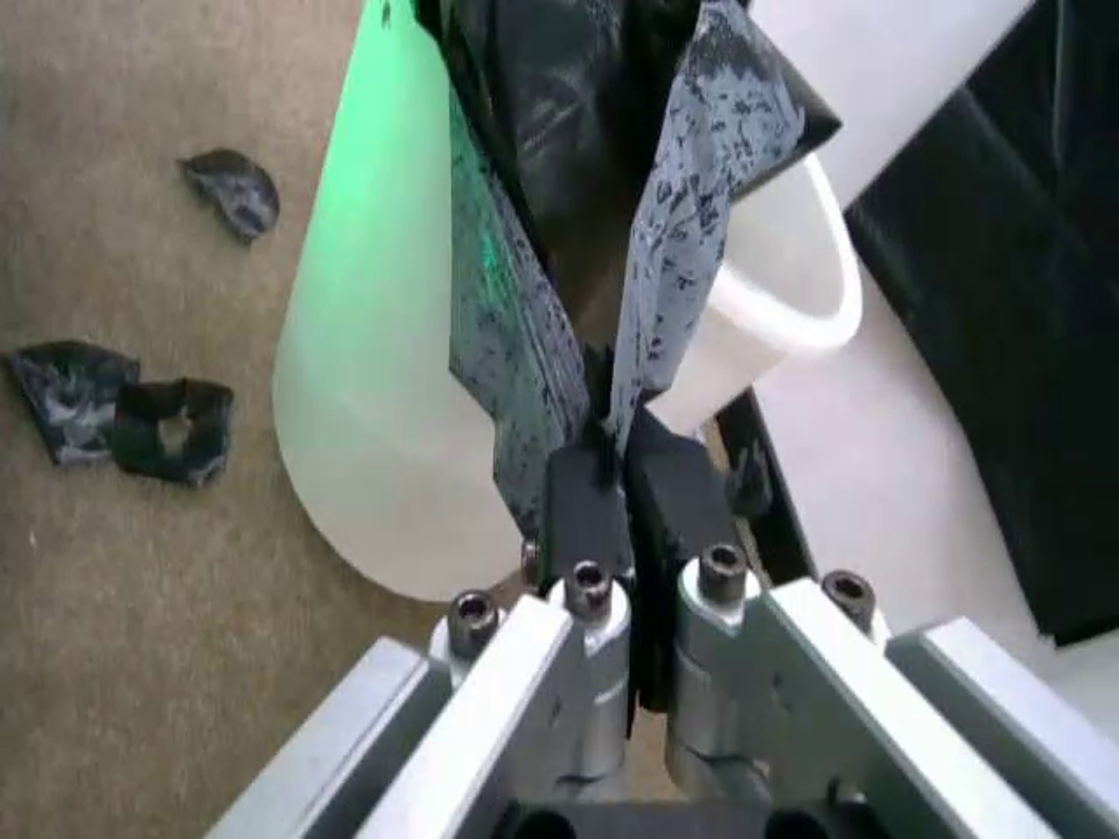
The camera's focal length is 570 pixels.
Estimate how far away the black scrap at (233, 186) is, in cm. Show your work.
Physical size ≈ 4.6 cm
Endpoints: (215, 204), (258, 165)
Apparent size = √((258 - 215)² + (204 - 165)²) = 58 px
Depth = focal length × physical size / apparent size = 570 × 4.6 / 58 = 45.2 cm
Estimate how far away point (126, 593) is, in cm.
29.8
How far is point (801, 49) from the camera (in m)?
0.597
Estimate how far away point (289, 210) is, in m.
0.454
